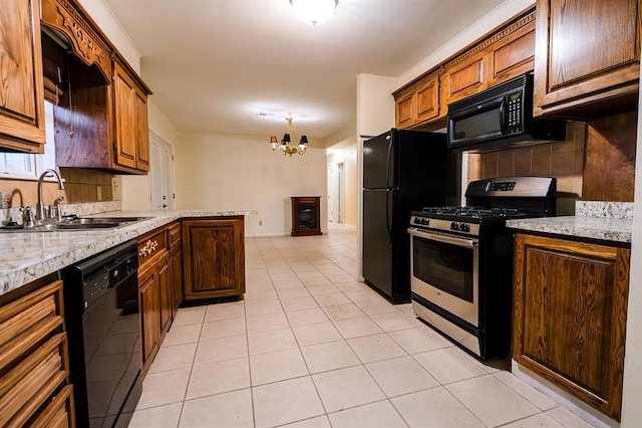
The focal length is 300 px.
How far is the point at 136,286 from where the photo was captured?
1438 mm

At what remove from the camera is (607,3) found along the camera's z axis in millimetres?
1397

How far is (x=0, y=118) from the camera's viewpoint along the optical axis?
42.8 inches

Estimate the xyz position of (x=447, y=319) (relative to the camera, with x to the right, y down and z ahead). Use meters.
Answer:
(0.88, 0.73, 2.08)

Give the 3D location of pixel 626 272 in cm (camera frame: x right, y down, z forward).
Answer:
(120, 23, 118)

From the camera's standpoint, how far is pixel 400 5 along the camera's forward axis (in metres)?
2.17

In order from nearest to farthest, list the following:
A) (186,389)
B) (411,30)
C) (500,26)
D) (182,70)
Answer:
(186,389)
(500,26)
(411,30)
(182,70)

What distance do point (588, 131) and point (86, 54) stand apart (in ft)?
9.87

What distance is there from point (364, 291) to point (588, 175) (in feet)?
6.78

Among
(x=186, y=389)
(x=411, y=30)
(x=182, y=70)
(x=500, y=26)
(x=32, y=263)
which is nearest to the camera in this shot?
(x=32, y=263)

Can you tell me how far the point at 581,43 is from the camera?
150 cm

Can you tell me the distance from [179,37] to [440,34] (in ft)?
7.43

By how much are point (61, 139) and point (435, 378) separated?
113 inches

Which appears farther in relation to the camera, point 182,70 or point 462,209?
point 182,70

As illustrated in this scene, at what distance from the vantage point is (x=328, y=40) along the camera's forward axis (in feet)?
8.72

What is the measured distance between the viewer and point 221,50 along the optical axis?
113 inches

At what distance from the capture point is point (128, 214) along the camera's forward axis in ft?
8.39

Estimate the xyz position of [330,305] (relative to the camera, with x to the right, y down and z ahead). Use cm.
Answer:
(9, 85, 278)

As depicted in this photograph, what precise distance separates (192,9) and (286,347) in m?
2.51

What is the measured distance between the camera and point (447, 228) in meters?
2.02

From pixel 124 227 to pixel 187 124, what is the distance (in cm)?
509

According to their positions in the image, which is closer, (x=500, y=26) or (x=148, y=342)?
(x=148, y=342)
